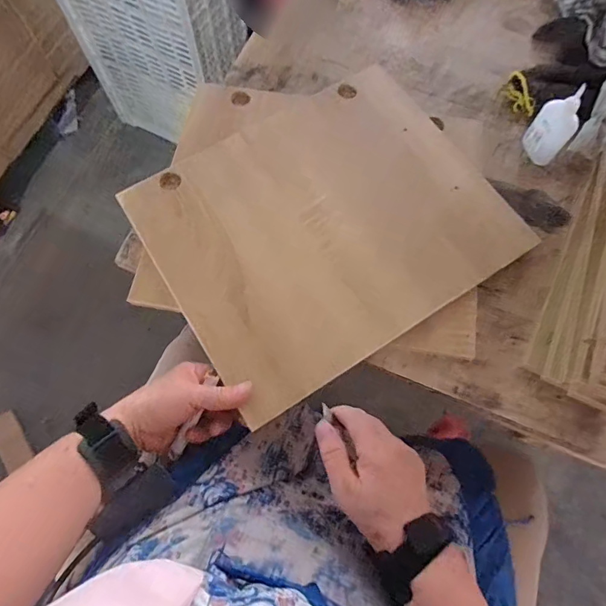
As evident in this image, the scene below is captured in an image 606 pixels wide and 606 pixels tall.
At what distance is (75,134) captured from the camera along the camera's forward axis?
155.0 cm

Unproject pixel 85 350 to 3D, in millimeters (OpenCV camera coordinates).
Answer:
(-804, 175, 1540)

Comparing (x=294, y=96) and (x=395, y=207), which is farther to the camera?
(x=294, y=96)

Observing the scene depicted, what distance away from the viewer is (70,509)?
12.65 inches

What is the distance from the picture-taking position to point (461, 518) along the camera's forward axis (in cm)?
43.6

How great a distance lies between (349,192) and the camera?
0.481 meters

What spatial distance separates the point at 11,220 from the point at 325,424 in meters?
1.549

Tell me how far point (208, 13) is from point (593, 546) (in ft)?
5.901

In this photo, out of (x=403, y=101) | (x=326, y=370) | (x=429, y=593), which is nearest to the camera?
(x=429, y=593)

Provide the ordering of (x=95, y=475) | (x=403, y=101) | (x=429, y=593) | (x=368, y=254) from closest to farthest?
(x=429, y=593) < (x=95, y=475) < (x=368, y=254) < (x=403, y=101)

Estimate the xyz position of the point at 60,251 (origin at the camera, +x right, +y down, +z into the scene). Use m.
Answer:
(-0.850, -0.181, 1.462)

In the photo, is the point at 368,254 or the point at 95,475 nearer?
the point at 95,475

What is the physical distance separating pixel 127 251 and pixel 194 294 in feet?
0.390

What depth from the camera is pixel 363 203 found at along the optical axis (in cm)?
47.7

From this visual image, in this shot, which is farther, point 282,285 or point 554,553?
point 554,553

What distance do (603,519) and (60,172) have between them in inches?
82.46

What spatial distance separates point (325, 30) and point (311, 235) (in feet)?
1.130

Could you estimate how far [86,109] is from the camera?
1558 mm

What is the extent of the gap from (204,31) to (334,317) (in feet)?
3.306

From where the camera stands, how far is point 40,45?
4.362ft

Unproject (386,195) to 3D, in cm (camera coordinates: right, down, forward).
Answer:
(9.6, -12.3, 47.9)

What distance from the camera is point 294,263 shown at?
45.8 cm

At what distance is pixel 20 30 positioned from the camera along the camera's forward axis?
125.4 cm
